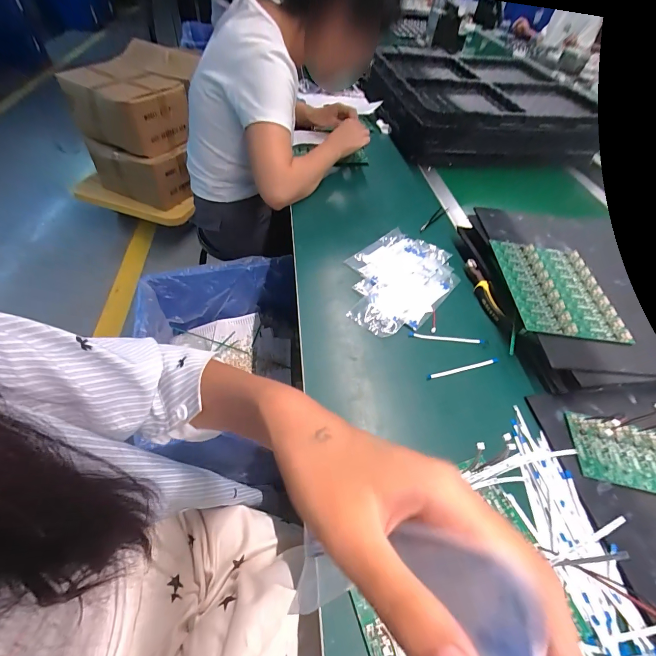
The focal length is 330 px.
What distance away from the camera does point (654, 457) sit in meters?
0.40

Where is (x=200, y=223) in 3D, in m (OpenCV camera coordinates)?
(-0.337, -0.276, 0.872)

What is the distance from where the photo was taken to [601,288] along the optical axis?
0.52 metres

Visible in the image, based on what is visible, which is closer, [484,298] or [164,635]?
[164,635]

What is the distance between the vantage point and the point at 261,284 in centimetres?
80.9

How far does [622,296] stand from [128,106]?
4.701ft

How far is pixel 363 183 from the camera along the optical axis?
2.626ft

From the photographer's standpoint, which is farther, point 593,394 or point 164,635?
point 593,394

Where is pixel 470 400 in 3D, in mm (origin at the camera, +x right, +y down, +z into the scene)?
(193, 98, 446)

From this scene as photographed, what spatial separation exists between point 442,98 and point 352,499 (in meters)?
1.12

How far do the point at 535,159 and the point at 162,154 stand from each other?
124.0 centimetres

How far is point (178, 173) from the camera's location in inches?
49.76

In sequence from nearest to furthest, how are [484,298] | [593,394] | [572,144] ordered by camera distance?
[593,394] → [484,298] → [572,144]

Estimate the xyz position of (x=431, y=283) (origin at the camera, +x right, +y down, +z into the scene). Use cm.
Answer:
(17.7, -7.7, 56.4)

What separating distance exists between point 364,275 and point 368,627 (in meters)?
0.45

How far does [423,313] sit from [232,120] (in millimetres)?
526

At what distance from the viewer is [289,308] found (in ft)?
2.84

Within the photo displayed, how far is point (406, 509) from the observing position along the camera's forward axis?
0.411 ft

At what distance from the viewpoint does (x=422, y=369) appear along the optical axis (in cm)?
46.6

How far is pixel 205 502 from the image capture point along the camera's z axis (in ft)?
1.35

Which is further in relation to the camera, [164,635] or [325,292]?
[325,292]

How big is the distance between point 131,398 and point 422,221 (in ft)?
2.29

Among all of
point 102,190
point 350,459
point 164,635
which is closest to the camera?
point 350,459
